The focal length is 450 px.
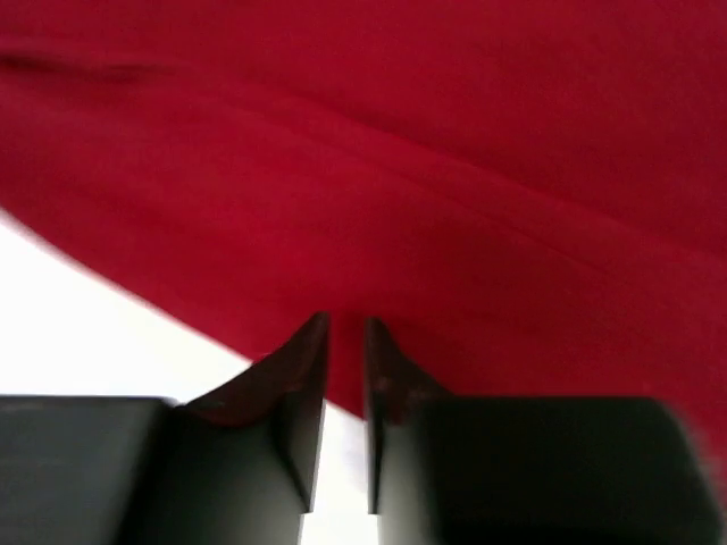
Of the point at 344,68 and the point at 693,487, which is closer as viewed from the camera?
the point at 693,487

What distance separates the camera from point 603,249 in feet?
0.48

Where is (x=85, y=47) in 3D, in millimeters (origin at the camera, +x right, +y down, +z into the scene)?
(-111, -92, 175)

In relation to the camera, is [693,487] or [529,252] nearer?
[693,487]

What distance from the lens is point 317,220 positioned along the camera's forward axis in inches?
6.60

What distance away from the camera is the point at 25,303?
231mm

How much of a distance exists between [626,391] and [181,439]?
159 millimetres

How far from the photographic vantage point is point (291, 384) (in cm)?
8.9

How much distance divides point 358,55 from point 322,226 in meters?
0.06

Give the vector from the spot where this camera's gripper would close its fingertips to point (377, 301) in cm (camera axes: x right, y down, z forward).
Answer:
(1.2, -0.8, 2.1)

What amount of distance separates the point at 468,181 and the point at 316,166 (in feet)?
0.18

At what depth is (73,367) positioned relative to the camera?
9.20 inches

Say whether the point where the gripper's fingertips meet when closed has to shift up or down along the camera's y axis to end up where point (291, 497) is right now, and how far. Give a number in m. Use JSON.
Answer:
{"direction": "down", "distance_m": 0.027}

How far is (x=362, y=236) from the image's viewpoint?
0.16 meters

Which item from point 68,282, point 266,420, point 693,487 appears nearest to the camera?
point 693,487

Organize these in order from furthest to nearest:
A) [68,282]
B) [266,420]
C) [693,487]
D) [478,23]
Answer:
[68,282]
[478,23]
[266,420]
[693,487]

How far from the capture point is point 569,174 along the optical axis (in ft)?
0.47

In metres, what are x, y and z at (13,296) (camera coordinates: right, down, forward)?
(-0.185, 0.009, 0.232)

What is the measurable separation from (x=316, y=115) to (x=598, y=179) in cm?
9.6

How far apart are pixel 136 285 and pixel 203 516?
171mm

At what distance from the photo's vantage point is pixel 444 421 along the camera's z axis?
0.114 feet

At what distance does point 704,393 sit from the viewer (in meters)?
0.15

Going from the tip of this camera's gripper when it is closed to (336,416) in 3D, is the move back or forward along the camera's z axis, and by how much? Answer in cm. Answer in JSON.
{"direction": "forward", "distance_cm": 4.5}

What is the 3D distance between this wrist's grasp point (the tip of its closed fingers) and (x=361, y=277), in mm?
26

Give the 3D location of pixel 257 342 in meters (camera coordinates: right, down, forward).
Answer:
(-0.045, 0.027, 0.187)

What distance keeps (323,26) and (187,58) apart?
0.06 metres

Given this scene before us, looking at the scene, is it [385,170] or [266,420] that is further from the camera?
[385,170]
